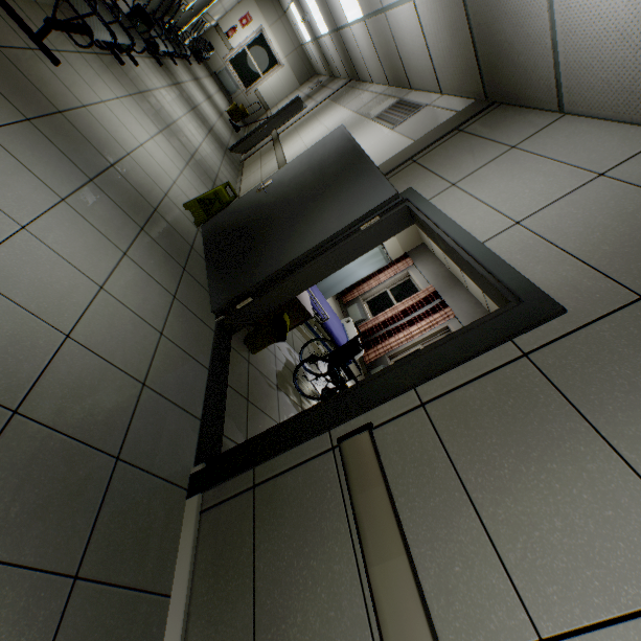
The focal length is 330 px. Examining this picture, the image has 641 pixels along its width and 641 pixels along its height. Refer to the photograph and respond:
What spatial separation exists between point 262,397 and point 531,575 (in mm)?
2614

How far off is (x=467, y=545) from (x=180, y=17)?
10.2m

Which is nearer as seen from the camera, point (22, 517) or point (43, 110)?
point (22, 517)

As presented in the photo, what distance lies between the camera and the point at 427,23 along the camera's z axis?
346cm

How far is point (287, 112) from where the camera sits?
7.95 m

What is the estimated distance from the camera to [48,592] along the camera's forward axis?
122 centimetres

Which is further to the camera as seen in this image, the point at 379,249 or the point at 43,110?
the point at 379,249

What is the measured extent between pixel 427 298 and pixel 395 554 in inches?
322

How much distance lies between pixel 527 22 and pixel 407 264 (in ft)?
26.3

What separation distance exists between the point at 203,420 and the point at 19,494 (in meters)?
1.13

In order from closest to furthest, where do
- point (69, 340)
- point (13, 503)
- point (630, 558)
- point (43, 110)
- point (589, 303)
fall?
1. point (630, 558)
2. point (13, 503)
3. point (589, 303)
4. point (69, 340)
5. point (43, 110)

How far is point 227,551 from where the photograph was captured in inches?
63.3

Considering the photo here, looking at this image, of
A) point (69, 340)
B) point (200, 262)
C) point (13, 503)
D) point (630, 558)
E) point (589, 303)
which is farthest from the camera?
point (200, 262)

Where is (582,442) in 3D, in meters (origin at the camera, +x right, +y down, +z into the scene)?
(0.90, 0.42, 1.16)

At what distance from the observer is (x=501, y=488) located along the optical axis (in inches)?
47.0

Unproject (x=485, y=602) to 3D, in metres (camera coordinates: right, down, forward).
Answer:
(0.50, 0.86, 1.03)

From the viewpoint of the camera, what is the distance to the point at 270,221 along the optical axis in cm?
347

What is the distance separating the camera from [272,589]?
1.39 meters

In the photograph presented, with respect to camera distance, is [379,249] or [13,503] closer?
[13,503]

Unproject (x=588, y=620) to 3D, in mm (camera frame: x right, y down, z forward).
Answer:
(716, 802, 906)

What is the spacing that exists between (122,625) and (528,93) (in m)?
4.11

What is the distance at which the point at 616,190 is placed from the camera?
1.76m

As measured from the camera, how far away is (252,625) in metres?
1.34
